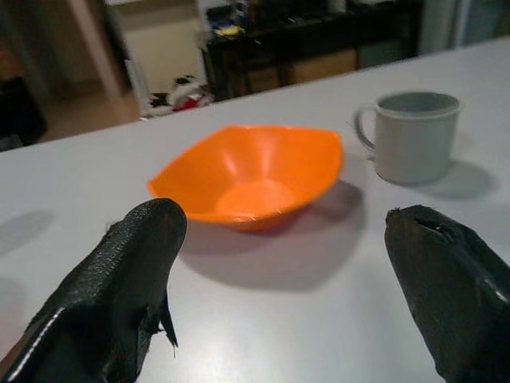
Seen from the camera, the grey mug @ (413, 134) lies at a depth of 32 cm.
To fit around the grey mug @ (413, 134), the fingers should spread 11 cm.
